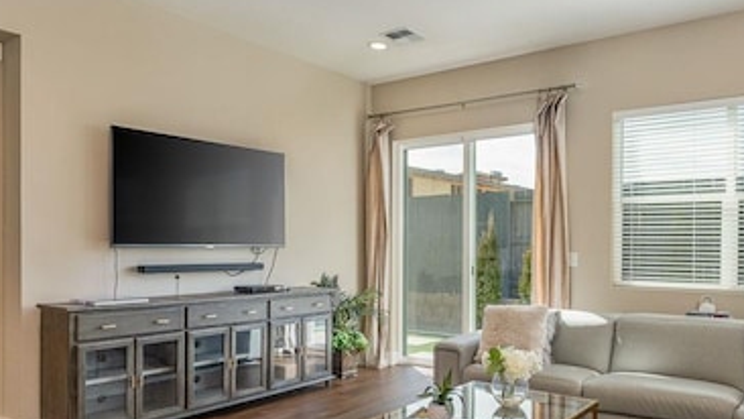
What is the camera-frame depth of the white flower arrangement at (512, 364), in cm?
261.9
